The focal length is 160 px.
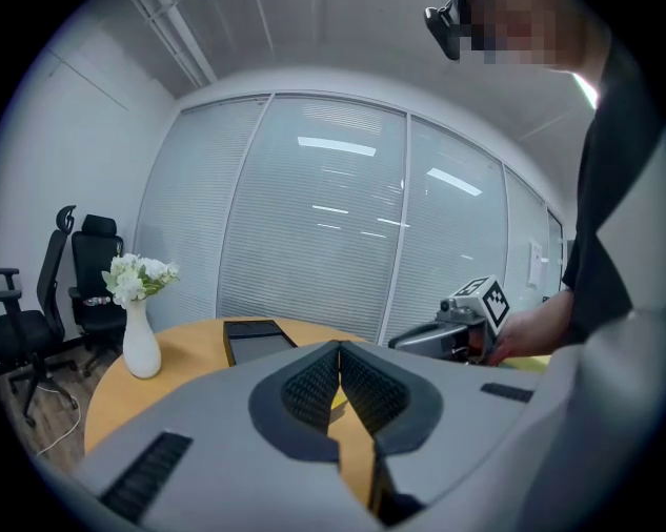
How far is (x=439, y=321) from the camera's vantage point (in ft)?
0.747

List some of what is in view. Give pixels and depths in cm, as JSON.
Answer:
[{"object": "box", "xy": [256, 340], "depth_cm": 48.0}]

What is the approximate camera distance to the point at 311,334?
2.485 ft

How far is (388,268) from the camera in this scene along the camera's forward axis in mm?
933

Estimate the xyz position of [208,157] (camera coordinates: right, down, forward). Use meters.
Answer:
(-0.926, -0.813, 0.866)

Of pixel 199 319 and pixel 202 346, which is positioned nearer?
pixel 202 346

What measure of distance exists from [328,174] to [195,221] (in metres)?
0.964

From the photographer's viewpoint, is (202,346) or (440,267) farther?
(440,267)

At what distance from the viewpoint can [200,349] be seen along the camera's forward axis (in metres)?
0.405

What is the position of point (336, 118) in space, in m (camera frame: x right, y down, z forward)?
(0.022, -1.067, 0.898)

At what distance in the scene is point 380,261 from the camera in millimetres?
930

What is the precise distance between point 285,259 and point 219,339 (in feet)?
1.787

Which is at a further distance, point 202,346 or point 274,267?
point 274,267

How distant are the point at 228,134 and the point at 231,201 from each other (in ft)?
1.983

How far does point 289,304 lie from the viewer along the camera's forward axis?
0.921 metres

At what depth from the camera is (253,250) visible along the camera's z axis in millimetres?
906

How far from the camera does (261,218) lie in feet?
2.959

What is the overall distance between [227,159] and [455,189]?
1.656 m
